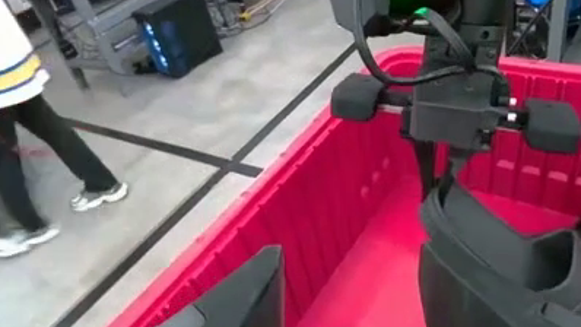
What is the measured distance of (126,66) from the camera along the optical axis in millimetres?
3695

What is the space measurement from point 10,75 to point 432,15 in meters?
1.984

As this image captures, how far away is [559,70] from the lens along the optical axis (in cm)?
50.4

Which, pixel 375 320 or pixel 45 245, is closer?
pixel 375 320

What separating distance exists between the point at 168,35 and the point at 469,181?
10.183 feet

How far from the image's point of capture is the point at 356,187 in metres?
0.610

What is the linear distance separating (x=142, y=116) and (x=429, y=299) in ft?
10.813

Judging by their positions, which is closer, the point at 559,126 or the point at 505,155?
the point at 559,126

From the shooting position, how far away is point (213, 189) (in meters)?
2.358

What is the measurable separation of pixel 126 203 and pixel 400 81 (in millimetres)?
2301

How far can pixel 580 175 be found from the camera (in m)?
0.556

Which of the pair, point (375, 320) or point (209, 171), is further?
point (209, 171)

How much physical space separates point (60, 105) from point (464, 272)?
13.196 ft

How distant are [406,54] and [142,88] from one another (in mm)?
3244

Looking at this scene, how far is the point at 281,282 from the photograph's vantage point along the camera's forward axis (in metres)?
0.094

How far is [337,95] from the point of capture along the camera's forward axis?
376 mm

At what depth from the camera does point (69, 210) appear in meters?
2.517

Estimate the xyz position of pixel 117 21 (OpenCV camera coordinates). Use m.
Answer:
(-1.174, -0.966, 3.306)

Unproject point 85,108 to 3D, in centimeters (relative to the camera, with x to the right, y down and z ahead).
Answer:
(-148.8, -39.4, 351.6)

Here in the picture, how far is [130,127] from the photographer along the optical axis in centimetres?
311.5

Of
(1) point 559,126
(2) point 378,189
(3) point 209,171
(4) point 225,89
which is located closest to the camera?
(1) point 559,126

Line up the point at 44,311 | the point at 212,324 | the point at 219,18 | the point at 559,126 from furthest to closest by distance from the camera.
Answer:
the point at 219,18 > the point at 44,311 > the point at 559,126 > the point at 212,324

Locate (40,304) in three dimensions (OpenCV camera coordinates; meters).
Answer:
(-1.051, 0.594, 1.999)
